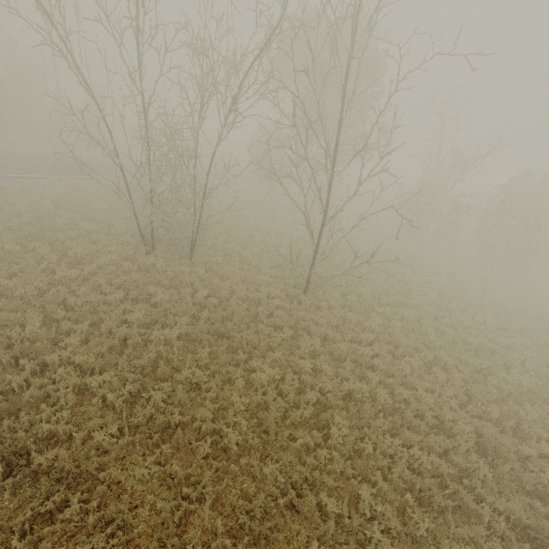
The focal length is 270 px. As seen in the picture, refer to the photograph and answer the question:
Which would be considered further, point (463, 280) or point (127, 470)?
point (463, 280)

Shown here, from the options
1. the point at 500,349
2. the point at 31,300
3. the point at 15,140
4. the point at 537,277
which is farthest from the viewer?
the point at 15,140

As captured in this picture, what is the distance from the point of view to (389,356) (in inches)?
380

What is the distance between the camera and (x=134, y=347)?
343 inches

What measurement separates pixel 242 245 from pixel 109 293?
25.6 feet

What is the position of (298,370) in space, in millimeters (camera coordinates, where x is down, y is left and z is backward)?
(3150, -805, -9039)

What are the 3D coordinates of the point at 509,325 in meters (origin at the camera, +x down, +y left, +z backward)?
(2.60, -11.94, -13.97)

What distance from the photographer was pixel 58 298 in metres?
9.20

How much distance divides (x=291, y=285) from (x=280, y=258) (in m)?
2.22

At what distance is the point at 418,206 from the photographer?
2283 cm

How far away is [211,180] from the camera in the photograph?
87.1ft

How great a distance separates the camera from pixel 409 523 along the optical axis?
604 centimetres

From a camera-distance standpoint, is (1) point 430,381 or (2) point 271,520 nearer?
(2) point 271,520

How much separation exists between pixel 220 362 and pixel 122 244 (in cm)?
930

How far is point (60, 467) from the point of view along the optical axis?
5.59 metres

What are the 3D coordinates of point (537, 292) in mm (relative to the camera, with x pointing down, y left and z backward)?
(1201, -17959, -18750)

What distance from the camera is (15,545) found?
454 cm

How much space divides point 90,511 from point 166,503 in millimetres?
1427

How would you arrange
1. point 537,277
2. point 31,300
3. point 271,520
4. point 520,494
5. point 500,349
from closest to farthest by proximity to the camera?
point 271,520 → point 520,494 → point 31,300 → point 500,349 → point 537,277

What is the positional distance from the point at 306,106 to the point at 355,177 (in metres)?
32.4

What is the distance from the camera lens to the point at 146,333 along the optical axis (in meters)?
9.14

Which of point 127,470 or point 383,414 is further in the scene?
point 383,414
